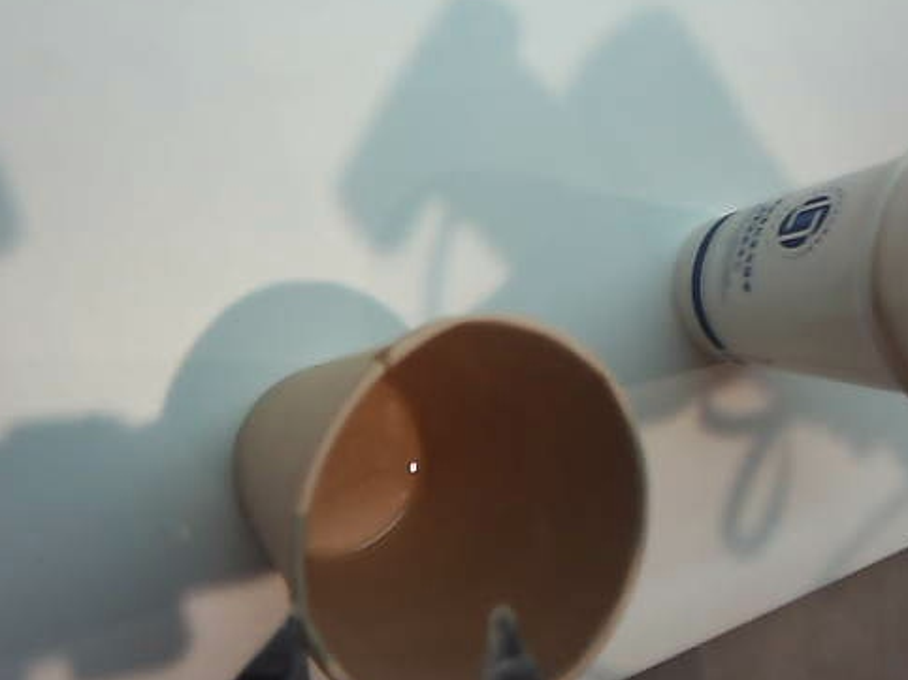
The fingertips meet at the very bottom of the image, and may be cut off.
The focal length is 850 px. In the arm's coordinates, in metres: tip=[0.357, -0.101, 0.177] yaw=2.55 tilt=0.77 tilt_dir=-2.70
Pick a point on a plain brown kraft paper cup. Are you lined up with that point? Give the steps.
Plain brown kraft paper cup: at (437, 477)
Where the gripper would land if lowered straight down: (280, 573)
Error right in the picture: about 0.063 m
Error up in the picture: about 0.010 m
Picture right, in the arm's axes = (cos(yaw), sin(yaw)) = (cos(2.55), sin(2.55)) = (-0.830, 0.558)
Picture up, in the arm's axes = (-sin(yaw), cos(yaw)) = (-0.558, -0.830)
Move = error right * picture right + error up * picture up = 0.063 * (-0.830, 0.558) + 0.010 * (-0.558, -0.830) = (-0.058, 0.027) m
New position = tip + move = (0.357, -0.101) + (-0.058, 0.027) = (0.299, -0.074) m
Distance to move = sqrt((-0.058)^2 + 0.027^2) = 0.064 m
Lined up (within 0.02 m)? 0.064 >= 0.02, so no
